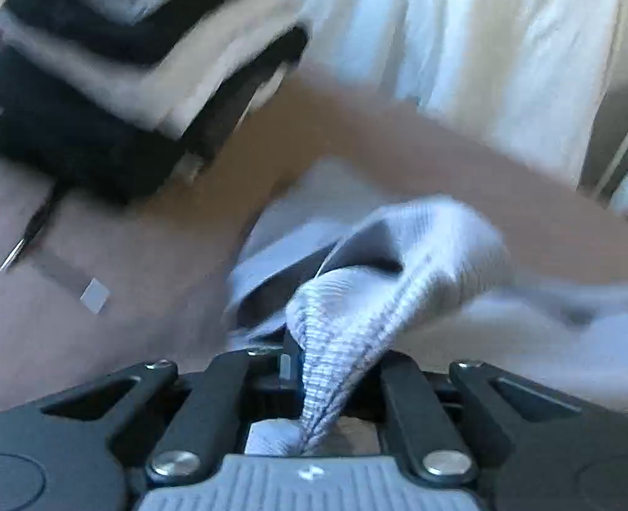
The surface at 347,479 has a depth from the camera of 6.2 centimetres.
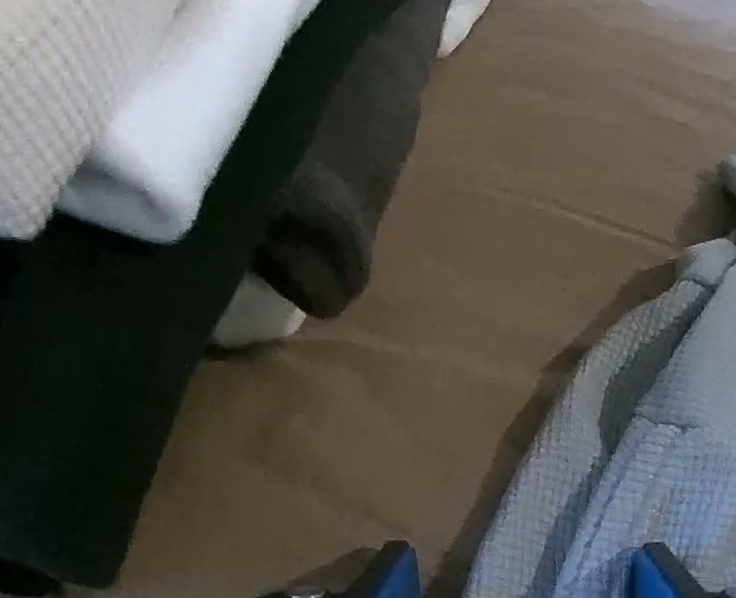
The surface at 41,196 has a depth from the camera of 11.1 centimetres.
